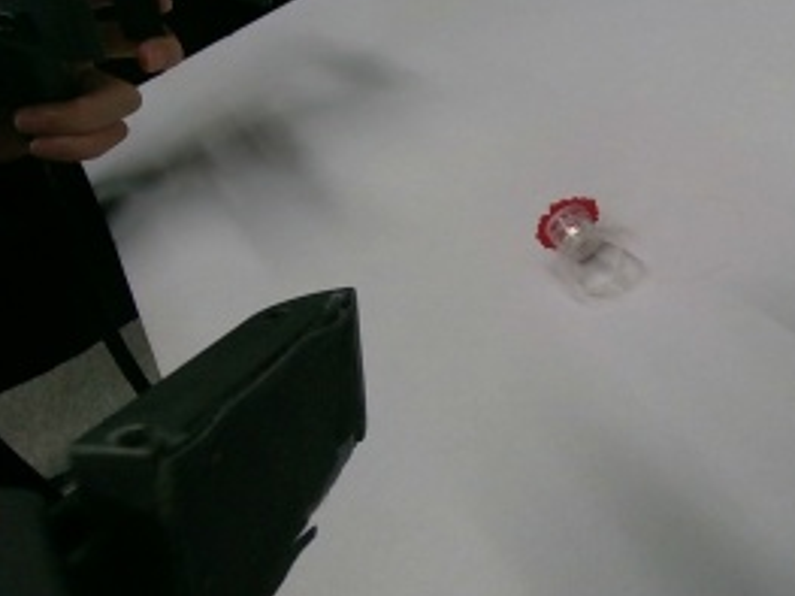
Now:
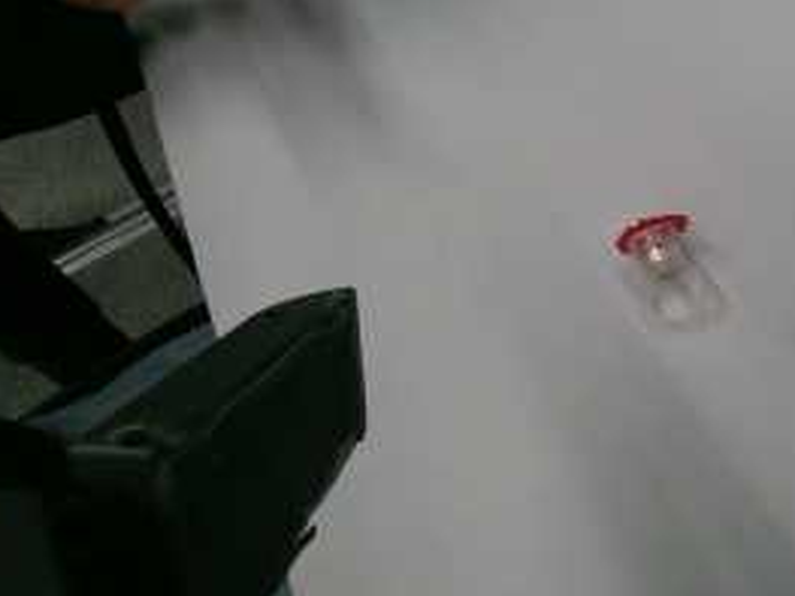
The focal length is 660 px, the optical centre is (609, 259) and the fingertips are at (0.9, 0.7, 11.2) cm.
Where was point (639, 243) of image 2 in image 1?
[554, 227]
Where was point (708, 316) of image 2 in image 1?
[631, 280]
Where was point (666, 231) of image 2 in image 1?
[576, 211]
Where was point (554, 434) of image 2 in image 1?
[501, 411]
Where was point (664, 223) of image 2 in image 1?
[573, 204]
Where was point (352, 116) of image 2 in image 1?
[304, 209]
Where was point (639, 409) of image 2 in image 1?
[578, 370]
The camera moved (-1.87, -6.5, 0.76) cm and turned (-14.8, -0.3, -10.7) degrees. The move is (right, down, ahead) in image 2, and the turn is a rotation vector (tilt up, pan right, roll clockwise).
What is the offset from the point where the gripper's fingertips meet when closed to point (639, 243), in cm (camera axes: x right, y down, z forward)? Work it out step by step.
Match in image 1: (554, 227)
Lens distortion: small
Corrected for the turn = (554, 227) rotated by (14.8, 0.3, 10.7) degrees = (579, 41)
Parallax in y = 41 - 243 = -202 px
Pixels from centre = 41 - 259 = -218 px
Depth = (focal length × move down - pixels from centre × move ahead) / parallax = (660 × (-6.5) - (-218) × 0.76) / (-202) = (-4290 - (-165.68)) / (-202) = -4124.32 / (-202) = 20.4 cm
Right of the camera = (x - centre x) × depth / focal length = (639 - 609) × 20.4 / 660 = 0.9 cm
Down from the camera = (y - centre y) × depth / focal length = (243 - 259) × 20.4 / 660 = -0.5 cm
From the fingertips = (right, down, depth) - fingertips = (0.9, -0.5, 20.4) - (0.9, 0.7, 11.2) = (0.0, -1.2, 9.2) cm
Between the fingers? no
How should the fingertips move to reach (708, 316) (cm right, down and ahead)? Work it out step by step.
Match in image 1: (631, 280)
Lens distortion: small
Corrected for the turn = (631, 280) rotated by (14.8, 0.3, 10.7) degrees = (647, 112)
Parallax in y = 112 - 316 = -204 px
Pixels from centre = 112 - 259 = -147 px
Depth = (focal length × move down - pixels from centre × move ahead) / parallax = (660 × (-6.5) - (-147) × 0.76) / (-204) = (-4290 - (-111.72)) / (-204) = -4178.28 / (-204) = 20.5 cm
Right of the camera = (x - centre x) × depth / focal length = (708 - 609) × 20.5 / 660 = 3.1 cm
Down from the camera = (y - centre y) × depth / focal length = (316 - 259) × 20.5 / 660 = 1.8 cm
From the fingertips = (right, down, depth) - fingertips = (3.1, 1.8, 20.5) - (0.9, 0.7, 11.2) = (2.2, 1.1, 9.3) cm
Between the fingers? no
